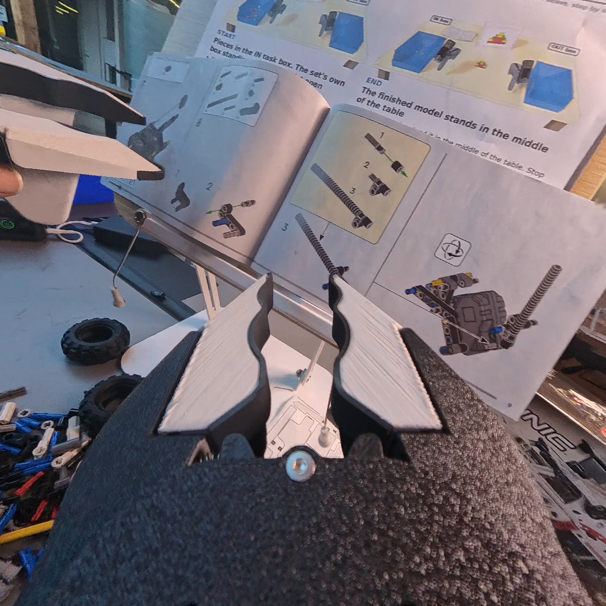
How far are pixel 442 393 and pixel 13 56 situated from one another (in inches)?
10.79

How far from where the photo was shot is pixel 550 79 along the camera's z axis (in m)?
0.148

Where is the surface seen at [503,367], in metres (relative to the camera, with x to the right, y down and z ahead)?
(0.116, 0.037, 0.147)

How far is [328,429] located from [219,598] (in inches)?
10.50

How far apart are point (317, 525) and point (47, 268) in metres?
0.481

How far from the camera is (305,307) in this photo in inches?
6.57

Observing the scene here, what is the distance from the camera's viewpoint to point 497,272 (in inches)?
5.83

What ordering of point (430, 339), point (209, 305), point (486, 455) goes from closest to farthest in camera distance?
point (486, 455), point (430, 339), point (209, 305)

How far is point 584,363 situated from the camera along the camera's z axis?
1289 mm

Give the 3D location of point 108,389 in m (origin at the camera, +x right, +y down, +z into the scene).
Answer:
(-0.174, 0.077, 0.227)

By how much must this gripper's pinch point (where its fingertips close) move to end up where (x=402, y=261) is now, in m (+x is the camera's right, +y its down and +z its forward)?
(0.062, -0.011, 0.006)

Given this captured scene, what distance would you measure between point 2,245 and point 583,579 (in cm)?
74.0

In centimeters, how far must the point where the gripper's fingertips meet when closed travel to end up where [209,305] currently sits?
19.3

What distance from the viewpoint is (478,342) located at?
150 mm

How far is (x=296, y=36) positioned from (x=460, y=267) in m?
0.205

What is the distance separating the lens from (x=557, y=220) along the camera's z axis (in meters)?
0.142

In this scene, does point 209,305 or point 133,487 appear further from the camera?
point 209,305

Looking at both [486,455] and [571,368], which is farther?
[571,368]

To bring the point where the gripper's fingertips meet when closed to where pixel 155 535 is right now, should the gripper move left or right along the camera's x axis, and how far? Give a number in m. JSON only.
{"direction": "left", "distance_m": 0.025}

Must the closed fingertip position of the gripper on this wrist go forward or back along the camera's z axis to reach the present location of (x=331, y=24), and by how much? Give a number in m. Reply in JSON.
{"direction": "forward", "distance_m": 0.029}

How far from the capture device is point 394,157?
0.160 metres

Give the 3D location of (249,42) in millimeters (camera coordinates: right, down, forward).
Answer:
(-42, -201, 197)

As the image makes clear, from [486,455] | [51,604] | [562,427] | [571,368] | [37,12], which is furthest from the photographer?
[37,12]

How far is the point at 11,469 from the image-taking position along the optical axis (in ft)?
0.587

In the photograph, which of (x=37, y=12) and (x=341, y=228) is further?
(x=37, y=12)

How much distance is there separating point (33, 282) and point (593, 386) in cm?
214.8

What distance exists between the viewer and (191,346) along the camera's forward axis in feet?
0.283
